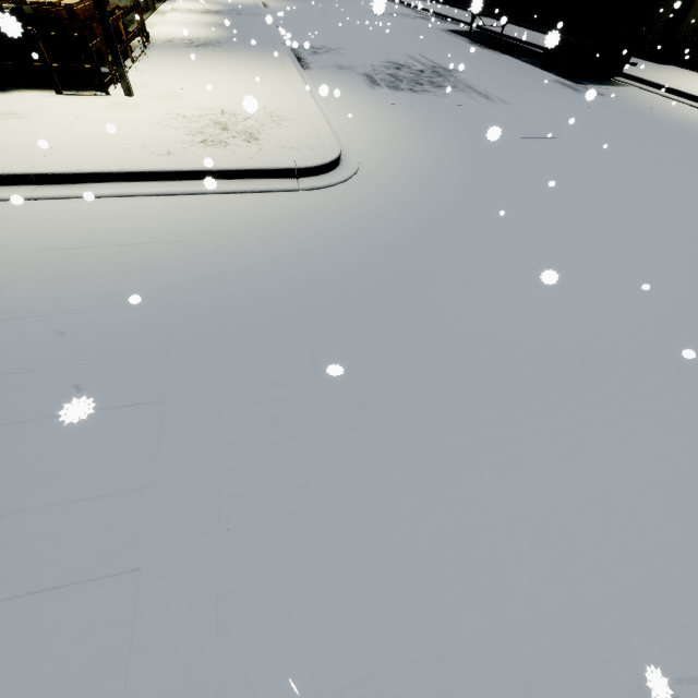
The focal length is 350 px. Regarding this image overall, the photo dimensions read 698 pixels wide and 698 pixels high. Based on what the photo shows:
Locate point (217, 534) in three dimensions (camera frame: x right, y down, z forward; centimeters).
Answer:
(-98, 138, 260)

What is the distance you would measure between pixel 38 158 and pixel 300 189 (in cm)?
448

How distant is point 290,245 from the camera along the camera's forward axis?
5.20 metres

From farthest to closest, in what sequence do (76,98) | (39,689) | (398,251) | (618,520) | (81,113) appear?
(76,98) → (81,113) → (398,251) → (618,520) → (39,689)

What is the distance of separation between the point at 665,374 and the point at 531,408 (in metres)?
1.83

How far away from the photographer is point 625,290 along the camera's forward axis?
505cm

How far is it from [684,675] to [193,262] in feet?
19.6

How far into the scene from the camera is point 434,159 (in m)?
7.96

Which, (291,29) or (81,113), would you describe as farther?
(291,29)

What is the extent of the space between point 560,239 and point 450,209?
1.90 m

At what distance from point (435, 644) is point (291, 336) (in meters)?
2.95

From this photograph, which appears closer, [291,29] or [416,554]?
[416,554]

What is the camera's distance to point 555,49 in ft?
51.8

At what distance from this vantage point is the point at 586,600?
2479 mm

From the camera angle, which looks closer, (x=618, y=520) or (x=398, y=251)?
(x=618, y=520)

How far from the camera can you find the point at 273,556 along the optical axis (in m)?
2.53

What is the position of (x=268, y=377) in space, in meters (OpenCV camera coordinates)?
(-0.82, 0.30, 3.58)

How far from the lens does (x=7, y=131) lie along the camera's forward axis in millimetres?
6711

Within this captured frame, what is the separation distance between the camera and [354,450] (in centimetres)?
312

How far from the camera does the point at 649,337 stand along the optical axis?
439 centimetres

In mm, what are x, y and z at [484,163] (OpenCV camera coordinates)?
(3125, -4279, 8031)

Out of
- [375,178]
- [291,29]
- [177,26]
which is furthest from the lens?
[291,29]

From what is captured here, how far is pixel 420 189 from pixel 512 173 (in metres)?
2.47
